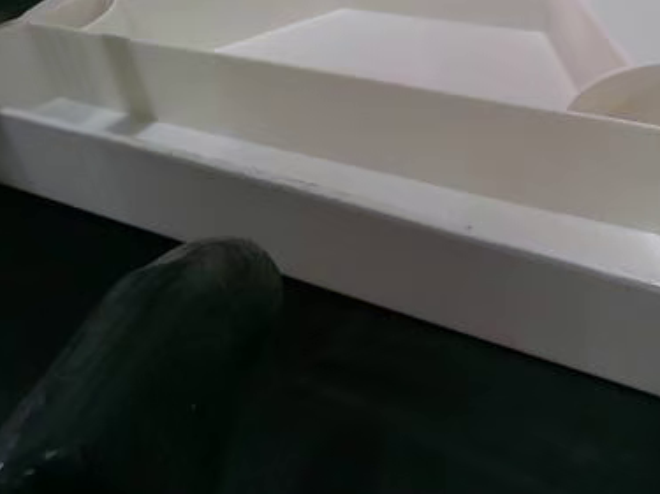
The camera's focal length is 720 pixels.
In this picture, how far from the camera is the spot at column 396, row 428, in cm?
about 14.3 cm
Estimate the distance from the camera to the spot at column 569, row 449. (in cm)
about 13.1 cm
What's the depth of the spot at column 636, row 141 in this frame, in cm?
about 12.5 cm
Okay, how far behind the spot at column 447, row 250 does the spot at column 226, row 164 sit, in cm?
about 2.1 cm
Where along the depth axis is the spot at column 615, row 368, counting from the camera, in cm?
about 13.2 cm
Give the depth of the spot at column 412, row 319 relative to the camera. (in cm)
about 15.9 cm
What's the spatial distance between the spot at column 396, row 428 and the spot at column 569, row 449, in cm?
about 3.3 cm
